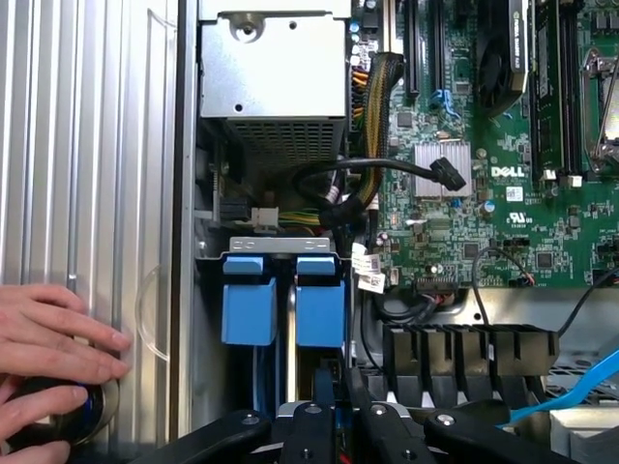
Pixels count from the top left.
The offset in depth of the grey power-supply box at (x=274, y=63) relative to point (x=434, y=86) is -14.0cm.
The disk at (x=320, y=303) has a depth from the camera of 16.6cm.
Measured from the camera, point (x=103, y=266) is 33.2cm away.
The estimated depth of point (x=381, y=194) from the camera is 30.6cm.
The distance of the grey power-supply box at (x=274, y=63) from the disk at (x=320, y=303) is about 10.5cm.
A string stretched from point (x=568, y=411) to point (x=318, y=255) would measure 18.1cm.
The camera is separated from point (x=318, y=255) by 16.9cm.
